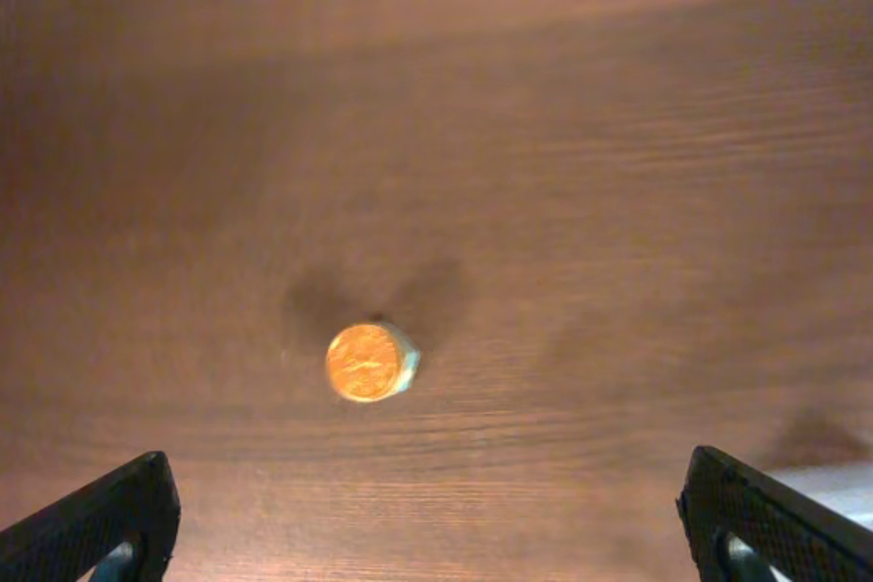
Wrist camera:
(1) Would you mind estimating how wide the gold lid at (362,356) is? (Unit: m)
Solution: 0.038 meters, roughly.
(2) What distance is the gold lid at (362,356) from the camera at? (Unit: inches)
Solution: The gold lid at (362,356) sits about 10.5 inches away.
